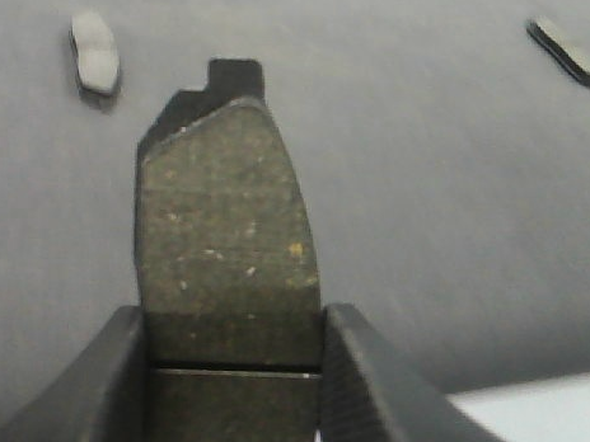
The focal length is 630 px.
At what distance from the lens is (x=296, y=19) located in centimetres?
62.0

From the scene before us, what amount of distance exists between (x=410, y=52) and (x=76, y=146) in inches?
13.77

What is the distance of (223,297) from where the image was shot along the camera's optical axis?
0.385ft

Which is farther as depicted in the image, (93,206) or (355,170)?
(355,170)

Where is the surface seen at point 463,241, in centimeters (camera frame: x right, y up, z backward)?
(12.5, -1.5, -48.6)

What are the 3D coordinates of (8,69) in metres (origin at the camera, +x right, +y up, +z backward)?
(-0.226, 0.120, -0.474)

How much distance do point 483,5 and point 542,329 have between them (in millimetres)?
420

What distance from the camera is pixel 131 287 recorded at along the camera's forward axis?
0.385m

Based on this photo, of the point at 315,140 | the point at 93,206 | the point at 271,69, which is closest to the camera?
the point at 93,206

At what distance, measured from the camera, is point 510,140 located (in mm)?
578

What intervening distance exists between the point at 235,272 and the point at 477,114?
0.517 meters

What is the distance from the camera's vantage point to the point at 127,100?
48.6 centimetres

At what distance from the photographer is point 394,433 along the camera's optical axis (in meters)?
0.082

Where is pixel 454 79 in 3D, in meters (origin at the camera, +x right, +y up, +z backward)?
(0.153, 0.138, -0.619)

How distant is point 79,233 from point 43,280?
0.133ft

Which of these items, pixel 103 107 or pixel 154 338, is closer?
pixel 154 338

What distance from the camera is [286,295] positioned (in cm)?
11.8

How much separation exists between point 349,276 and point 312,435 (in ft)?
1.043

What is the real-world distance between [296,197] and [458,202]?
412 millimetres

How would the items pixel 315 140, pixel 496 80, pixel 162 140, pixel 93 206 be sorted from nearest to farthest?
1. pixel 162 140
2. pixel 93 206
3. pixel 315 140
4. pixel 496 80

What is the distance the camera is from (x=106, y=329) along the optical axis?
111 millimetres

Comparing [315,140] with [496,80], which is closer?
[315,140]

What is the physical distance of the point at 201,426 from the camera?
11.9 centimetres
